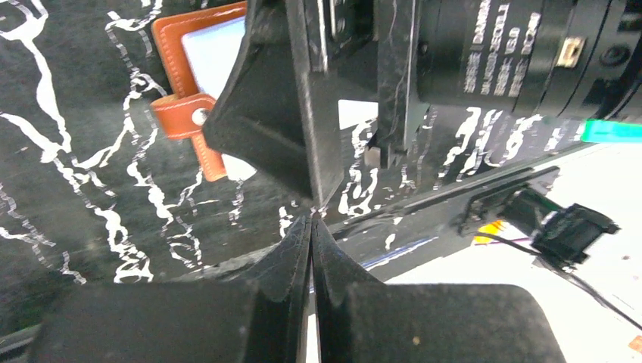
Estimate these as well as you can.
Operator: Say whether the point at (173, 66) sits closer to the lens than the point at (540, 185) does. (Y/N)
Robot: Y
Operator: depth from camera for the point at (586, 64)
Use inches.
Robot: 3.5 inches
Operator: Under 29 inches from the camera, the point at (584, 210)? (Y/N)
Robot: Y
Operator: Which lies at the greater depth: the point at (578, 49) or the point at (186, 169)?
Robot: The point at (186, 169)
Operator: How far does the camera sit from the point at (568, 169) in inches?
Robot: 21.3 inches
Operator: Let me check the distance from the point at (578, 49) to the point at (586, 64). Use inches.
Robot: 0.2 inches
